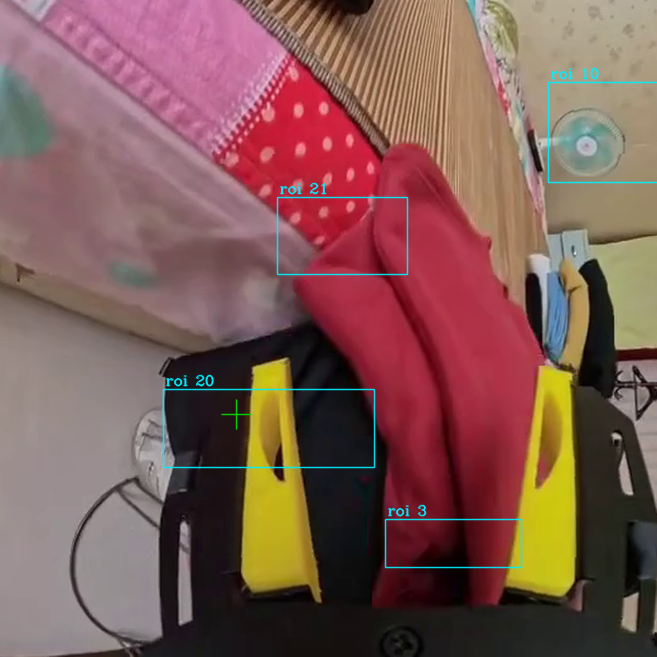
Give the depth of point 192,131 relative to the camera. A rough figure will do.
193 millimetres
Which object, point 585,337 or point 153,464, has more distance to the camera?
Point 585,337
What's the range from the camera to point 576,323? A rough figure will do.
914 millimetres
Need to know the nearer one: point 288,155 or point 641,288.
Point 288,155
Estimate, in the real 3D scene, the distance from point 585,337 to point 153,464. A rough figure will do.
1202 millimetres
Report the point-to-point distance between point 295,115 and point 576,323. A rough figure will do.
1051 millimetres
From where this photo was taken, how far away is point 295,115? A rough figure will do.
221 millimetres
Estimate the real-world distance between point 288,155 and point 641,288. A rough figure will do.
3507 millimetres
